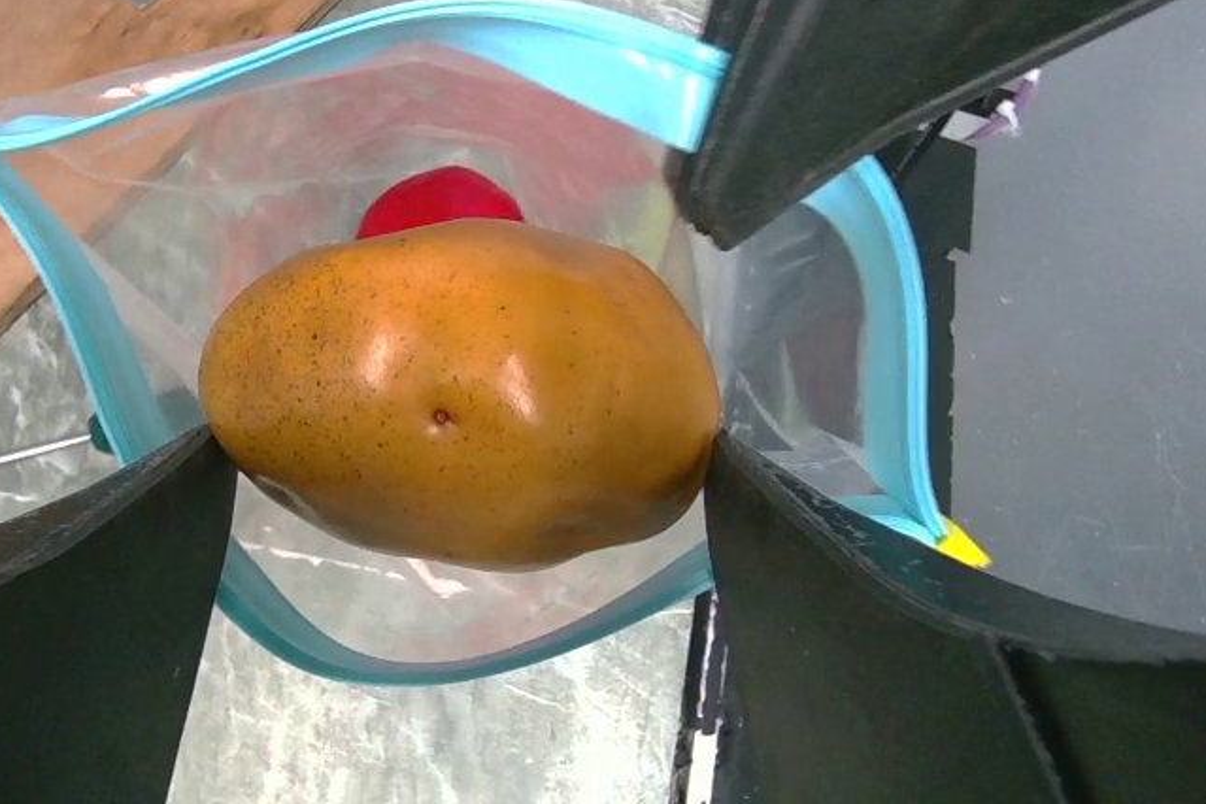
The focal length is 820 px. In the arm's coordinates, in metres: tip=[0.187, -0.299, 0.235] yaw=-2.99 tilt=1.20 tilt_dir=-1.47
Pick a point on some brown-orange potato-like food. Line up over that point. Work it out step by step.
Brown-orange potato-like food: at (461, 399)
Where the gripper would land: (474, 451)
Offset right in the picture ≈ -0.005 m
Offset up in the picture ≈ 0.001 m
Picture right, in the arm's axes = (cos(yaw), sin(yaw)) = (cos(-2.99), sin(-2.99)) = (-0.989, -0.151)
Picture up, in the arm's axes = (-sin(yaw), cos(yaw)) = (0.151, -0.989)
Move = offset right × picture right + offset up × picture up = -0.005 × (-0.989, -0.151) + 0.001 × (0.151, -0.989) = (0.005, 0.000) m
Goal = tip + move = (0.187, -0.299) + (0.005, 0.000) = (0.192, -0.299) m
Length of the move = √(0.005² + 0.000²) = 0.005 m
Lined up to begin with (within 0.02 m)? 0.005 < 0.02, so yes
